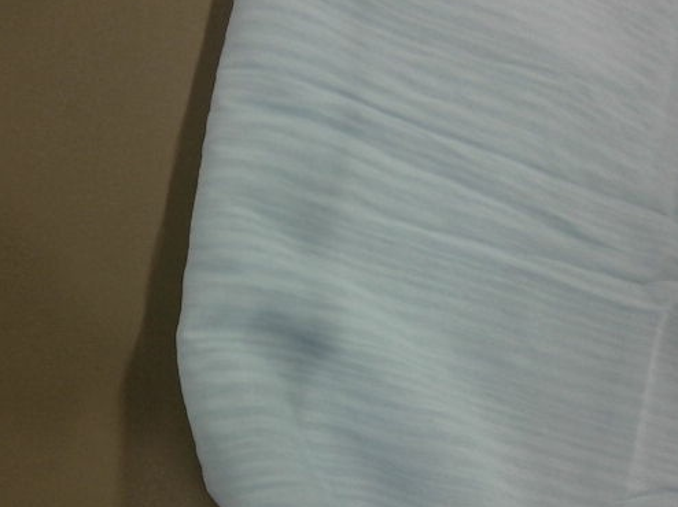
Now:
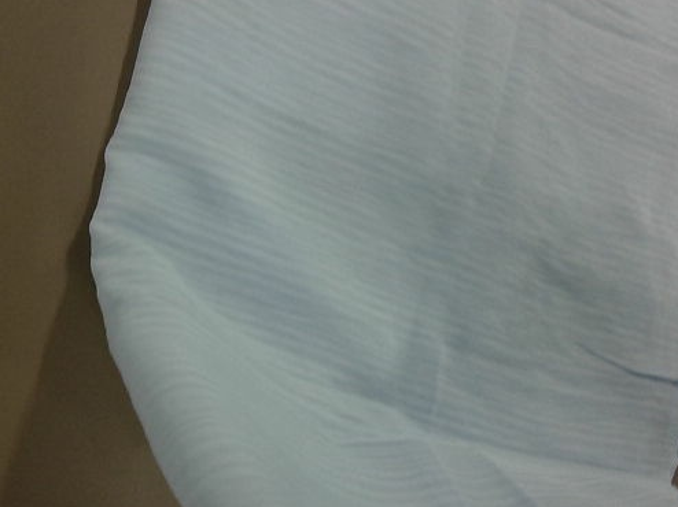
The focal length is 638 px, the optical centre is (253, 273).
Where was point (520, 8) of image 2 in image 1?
out of view
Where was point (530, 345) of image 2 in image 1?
out of view
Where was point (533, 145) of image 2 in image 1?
out of view
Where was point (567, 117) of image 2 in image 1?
out of view
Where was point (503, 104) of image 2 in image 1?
out of view
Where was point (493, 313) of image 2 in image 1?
out of view
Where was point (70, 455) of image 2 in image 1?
out of view
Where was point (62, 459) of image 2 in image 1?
out of view
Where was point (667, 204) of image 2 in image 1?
out of view
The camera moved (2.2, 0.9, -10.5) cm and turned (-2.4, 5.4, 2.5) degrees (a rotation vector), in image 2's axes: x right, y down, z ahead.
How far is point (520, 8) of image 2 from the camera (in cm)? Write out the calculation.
Match in image 1: out of view, so can't triangulate
Depth ≈ 34.1 cm
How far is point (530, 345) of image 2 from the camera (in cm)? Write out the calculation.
Match in image 1: out of view, so can't triangulate
Depth ≈ 33.8 cm
